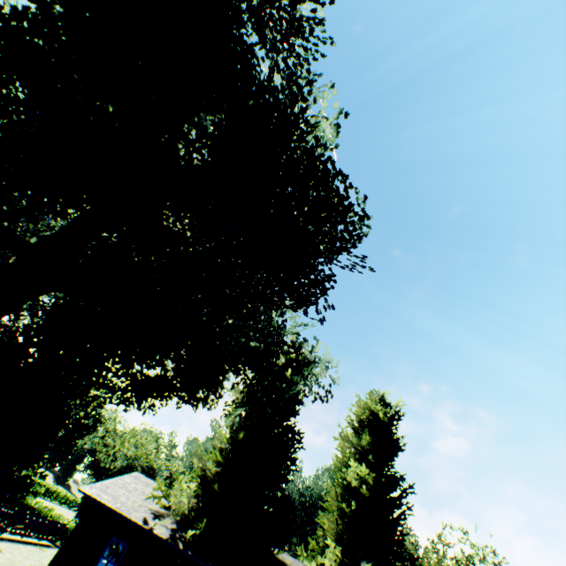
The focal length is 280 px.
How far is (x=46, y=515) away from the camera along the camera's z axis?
30.2 meters

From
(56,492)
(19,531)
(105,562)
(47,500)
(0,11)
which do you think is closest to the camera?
(0,11)

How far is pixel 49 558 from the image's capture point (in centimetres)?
2292

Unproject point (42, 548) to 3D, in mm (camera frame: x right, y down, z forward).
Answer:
(-20667, 22875, 24359)

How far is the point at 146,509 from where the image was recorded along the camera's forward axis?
16.1 m

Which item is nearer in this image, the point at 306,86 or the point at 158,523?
the point at 158,523

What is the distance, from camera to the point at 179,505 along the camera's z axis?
56.9 ft

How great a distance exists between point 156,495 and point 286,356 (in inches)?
508

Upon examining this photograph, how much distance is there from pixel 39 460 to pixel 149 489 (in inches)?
612

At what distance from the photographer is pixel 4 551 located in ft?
62.4

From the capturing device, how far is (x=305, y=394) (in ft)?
70.7

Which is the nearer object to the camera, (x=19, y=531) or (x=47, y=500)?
(x=19, y=531)

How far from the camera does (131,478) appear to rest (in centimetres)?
1955

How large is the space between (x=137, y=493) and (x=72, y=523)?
22747 millimetres

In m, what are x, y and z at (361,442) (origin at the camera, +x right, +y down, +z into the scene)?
(8.42, 17.17, 30.44)

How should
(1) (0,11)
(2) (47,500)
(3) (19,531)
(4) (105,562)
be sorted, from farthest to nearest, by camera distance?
(2) (47,500) > (3) (19,531) > (4) (105,562) > (1) (0,11)

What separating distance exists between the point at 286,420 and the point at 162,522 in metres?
10.6

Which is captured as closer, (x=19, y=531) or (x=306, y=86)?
(x=306, y=86)

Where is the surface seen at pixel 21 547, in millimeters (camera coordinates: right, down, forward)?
(-19998, 20269, 21656)

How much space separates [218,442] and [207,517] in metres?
4.24

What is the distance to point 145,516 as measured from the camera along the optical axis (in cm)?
1533

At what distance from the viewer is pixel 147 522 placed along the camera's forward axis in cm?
1488

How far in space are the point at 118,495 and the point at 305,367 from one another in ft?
43.0
